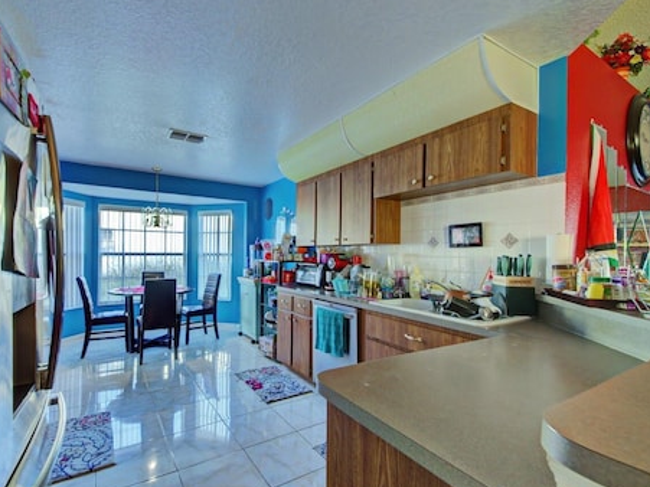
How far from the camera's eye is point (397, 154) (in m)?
2.75

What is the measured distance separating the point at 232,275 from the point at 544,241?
194 inches

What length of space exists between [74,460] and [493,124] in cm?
335

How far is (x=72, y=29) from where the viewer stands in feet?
5.25

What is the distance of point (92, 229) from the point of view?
506cm

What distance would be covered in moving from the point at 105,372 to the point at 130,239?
2794 millimetres

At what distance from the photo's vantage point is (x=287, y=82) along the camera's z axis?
7.43 ft

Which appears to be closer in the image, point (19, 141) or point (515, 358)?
point (19, 141)

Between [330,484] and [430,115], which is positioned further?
[430,115]

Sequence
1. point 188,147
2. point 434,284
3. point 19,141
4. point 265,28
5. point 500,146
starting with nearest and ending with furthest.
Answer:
point 19,141, point 265,28, point 500,146, point 434,284, point 188,147

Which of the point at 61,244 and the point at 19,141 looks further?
the point at 61,244

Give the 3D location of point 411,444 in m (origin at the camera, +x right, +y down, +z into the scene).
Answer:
(0.17, 0.41, 0.69)

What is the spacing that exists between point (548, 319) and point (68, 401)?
3.65 metres

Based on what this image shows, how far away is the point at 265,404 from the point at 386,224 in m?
1.92

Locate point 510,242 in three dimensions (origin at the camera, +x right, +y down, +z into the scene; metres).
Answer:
(1.22, -0.01, 2.36)

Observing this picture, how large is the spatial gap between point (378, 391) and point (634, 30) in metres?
2.71

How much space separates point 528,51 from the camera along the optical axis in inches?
80.0

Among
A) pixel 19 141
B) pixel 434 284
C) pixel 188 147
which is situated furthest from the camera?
pixel 188 147

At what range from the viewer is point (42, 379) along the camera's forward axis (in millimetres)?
972

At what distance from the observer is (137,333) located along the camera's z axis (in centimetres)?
401

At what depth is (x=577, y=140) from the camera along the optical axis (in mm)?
2128

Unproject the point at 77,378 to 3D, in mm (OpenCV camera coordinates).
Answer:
(-2612, 1405, 3158)

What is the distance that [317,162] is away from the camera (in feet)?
11.3
